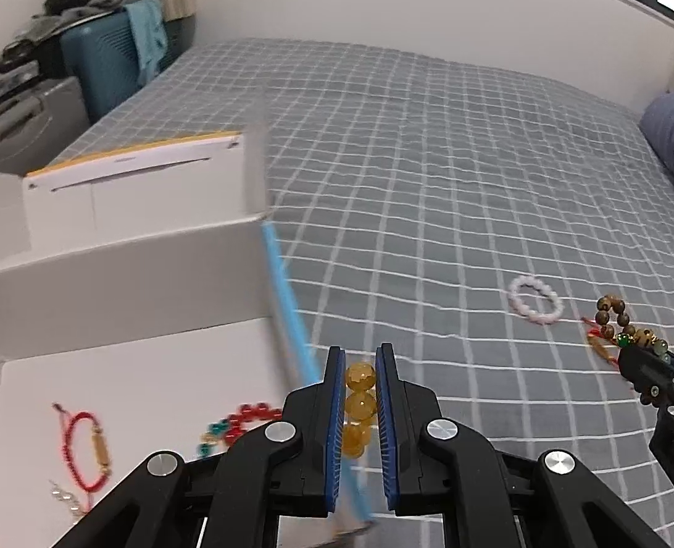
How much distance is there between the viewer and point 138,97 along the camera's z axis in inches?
32.38

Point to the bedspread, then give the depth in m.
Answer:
[454,172], 0.613 m

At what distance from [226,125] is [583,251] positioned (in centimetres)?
68.8

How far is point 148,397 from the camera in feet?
0.96

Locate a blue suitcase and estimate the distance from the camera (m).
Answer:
(105, 48), 0.711 m

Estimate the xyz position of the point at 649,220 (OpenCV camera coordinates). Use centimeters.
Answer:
(62.1, -10.4, 56.1)

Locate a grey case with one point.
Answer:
[21, 135]

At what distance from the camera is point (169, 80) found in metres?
0.88

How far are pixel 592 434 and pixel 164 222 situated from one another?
55.4cm

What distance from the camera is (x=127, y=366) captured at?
312 mm

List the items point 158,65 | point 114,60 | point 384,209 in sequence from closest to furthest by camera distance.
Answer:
1. point 384,209
2. point 114,60
3. point 158,65

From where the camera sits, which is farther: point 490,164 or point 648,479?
point 490,164

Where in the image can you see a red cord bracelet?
(87, 445)

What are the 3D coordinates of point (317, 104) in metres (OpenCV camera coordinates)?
(-0.047, -0.383, 0.799)

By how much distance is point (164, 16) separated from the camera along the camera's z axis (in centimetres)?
87.1

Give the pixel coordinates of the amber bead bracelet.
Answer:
(359, 409)

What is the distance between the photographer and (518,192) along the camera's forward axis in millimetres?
585

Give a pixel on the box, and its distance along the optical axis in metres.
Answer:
[145,376], 0.308 metres

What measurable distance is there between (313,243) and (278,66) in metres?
0.71

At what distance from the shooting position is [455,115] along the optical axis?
788 millimetres

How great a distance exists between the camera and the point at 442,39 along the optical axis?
0.95 m

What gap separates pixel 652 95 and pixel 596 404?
4.040 feet

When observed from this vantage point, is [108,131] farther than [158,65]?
No
